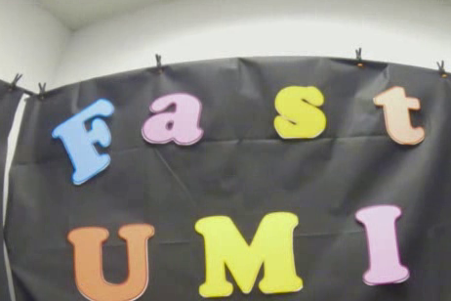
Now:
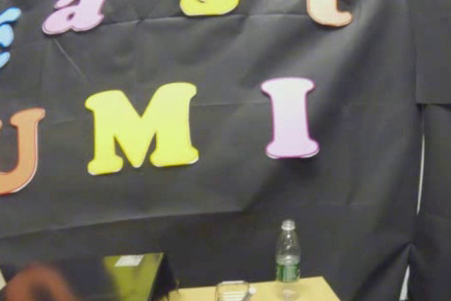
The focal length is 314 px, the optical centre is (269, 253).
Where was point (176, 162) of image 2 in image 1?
[282, 290]
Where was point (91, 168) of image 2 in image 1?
[202, 291]
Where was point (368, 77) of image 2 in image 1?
[445, 196]
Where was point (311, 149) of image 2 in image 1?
[403, 274]
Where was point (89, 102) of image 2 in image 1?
[198, 225]
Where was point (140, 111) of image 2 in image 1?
[247, 239]
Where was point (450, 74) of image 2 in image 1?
out of view
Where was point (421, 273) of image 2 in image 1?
out of view
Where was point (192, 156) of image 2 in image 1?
[297, 285]
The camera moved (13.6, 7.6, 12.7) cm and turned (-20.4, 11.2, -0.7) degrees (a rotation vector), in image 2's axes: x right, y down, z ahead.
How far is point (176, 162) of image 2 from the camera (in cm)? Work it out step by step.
Match in image 1: (282, 290)
Lens distortion: too large to triangulate
Depth by eye: about 91.5 cm
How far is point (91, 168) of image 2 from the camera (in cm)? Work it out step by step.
Match in image 1: (202, 291)
Lens distortion: too large to triangulate
Depth by eye: about 84.9 cm
